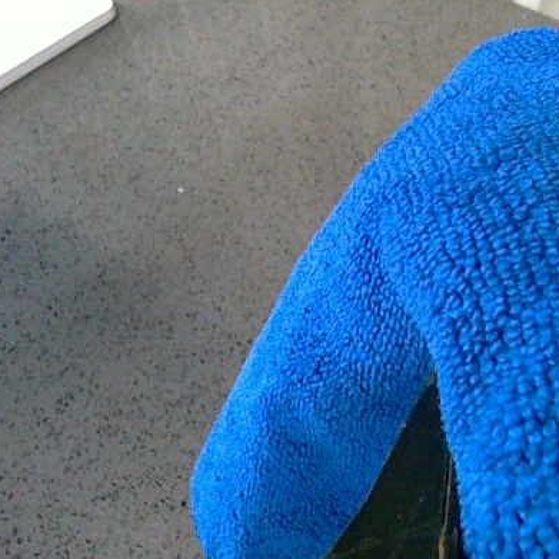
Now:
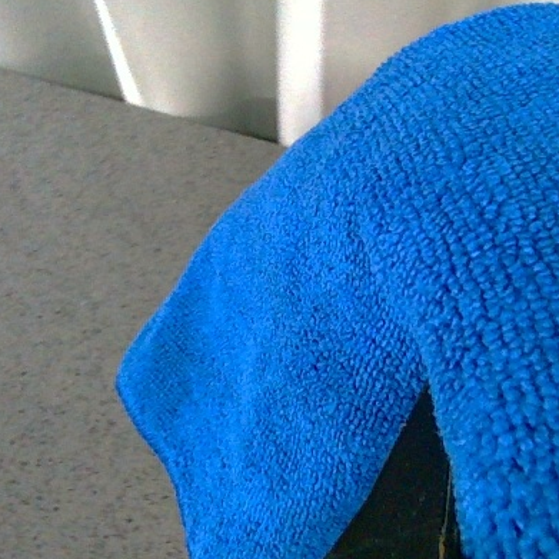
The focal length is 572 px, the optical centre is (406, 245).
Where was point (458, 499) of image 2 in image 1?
on the gripper
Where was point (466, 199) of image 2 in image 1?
moved
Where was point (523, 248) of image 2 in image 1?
moved
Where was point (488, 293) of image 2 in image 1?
moved
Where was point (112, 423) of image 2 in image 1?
hidden
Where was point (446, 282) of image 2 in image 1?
moved
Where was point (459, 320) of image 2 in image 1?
moved
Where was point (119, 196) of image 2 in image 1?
hidden
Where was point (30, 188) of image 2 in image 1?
[427, 57]
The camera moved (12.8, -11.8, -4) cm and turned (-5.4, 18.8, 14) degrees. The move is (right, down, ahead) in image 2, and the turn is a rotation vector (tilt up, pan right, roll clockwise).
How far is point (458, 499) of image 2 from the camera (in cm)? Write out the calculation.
Match in image 1: it moves with the camera, so can't triangulate
Depth ≈ 6.7 cm
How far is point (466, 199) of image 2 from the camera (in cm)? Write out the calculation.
Match in image 1: it moved, so can't triangulate
Depth ≈ 8.4 cm
